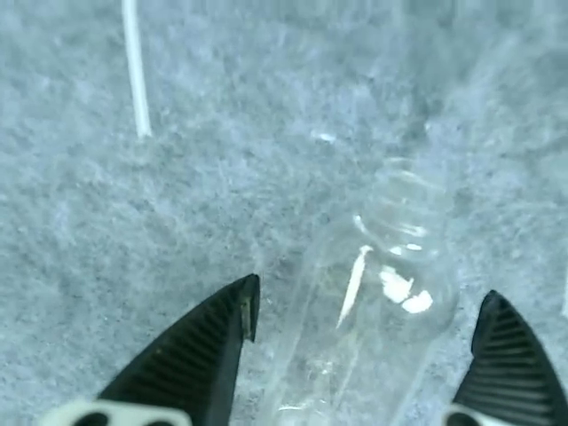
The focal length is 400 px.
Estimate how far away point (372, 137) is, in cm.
11.3
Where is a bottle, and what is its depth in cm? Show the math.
Pixel: (375, 295)
Edge pixels: (298, 281), (448, 325)
Size in pixels = √((448 - 298)² + (325 - 281)²) = 156 px
Real size ≈ 5.4 cm
Depth = focal length · real size / size in pixels = 400 · 5.4 / 156 = 13.8 cm
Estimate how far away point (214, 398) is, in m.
0.09
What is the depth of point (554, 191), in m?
0.12
